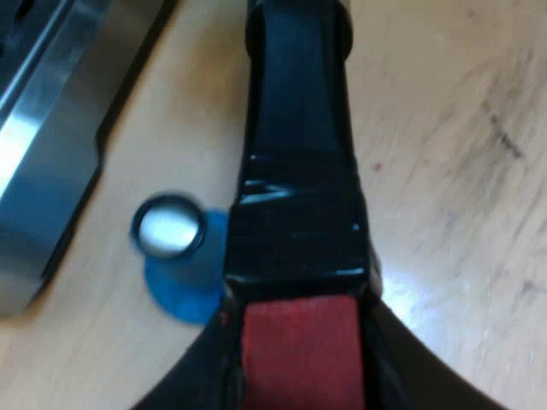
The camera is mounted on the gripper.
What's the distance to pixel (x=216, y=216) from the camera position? 0.220 m
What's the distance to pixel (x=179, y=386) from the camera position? 0.079 m
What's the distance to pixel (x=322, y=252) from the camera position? 0.089 m
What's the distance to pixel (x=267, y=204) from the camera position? 0.095 m
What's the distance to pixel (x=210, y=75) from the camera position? 0.259 m
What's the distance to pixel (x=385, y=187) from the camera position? 0.236 m
